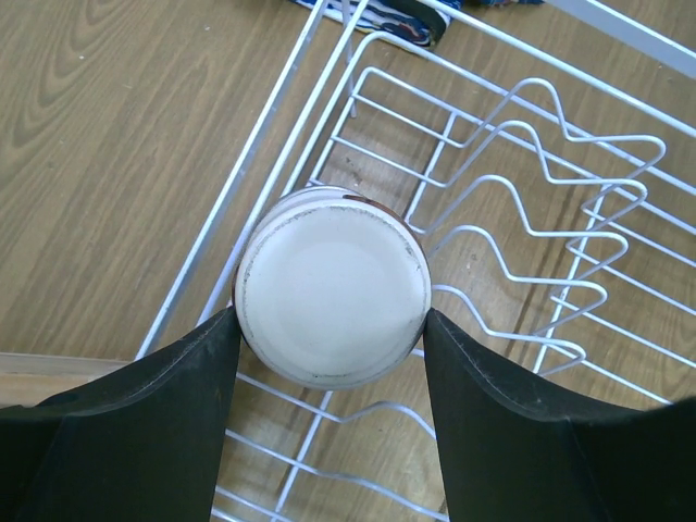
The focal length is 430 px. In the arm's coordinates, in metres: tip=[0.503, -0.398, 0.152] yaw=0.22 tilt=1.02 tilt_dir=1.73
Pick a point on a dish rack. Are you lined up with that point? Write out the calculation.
Dish rack: at (610, 198)
Spot straight below the gripper: (332, 319)
Offset right in the image ≈ 0.202 m
Offset up in the image ≈ 0.088 m
Image right, in the arm's axes = (cos(yaw), sin(yaw)) = (cos(0.22), sin(0.22)) = (0.976, 0.218)
Image up, in the arm's axes = (-sin(yaw), cos(yaw)) = (-0.218, 0.976)
Move = offset right · image right + offset up · image up = 0.202 · (0.976, 0.218) + 0.088 · (-0.218, 0.976) = (0.178, 0.130) m
Target = tip + move = (0.503, -0.398) + (0.178, 0.130) = (0.681, -0.268) m
Distance to move = √(0.178² + 0.130²) = 0.220 m
Lined up (within 0.02 m)? 0.220 ≥ 0.02, so no
